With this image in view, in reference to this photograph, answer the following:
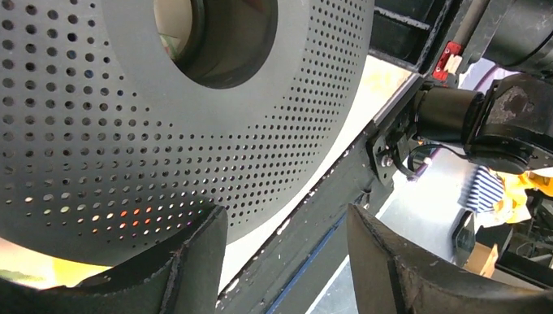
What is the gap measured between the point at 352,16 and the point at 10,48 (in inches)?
5.44

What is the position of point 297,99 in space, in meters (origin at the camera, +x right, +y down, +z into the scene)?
(0.010, -0.027, 0.165)

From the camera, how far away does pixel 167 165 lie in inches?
4.94

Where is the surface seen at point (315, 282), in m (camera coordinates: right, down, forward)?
(0.040, 0.129, 0.357)

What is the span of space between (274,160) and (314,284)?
0.233 m

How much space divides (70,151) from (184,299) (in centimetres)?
5.5

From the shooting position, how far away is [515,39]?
0.615 feet

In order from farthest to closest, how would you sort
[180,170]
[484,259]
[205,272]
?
1. [484,259]
2. [180,170]
3. [205,272]

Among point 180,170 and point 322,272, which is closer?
point 180,170

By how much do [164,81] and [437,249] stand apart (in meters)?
0.654

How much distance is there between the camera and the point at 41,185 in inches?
3.91

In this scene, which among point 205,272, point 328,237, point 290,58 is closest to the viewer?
point 205,272

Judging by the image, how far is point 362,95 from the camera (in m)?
0.330

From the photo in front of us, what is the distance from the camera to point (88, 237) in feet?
0.371

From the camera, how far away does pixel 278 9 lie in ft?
0.470

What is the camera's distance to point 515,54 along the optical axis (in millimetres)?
194

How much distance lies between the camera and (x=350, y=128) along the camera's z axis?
0.331 metres

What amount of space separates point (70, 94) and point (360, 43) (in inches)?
5.37

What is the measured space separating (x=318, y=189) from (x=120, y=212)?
0.728ft

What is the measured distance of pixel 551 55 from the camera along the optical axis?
18.9 cm

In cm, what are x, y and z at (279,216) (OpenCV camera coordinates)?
(0.3, 5.0, 29.3)

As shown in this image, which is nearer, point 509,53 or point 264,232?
point 509,53

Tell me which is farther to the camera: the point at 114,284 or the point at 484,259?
the point at 484,259
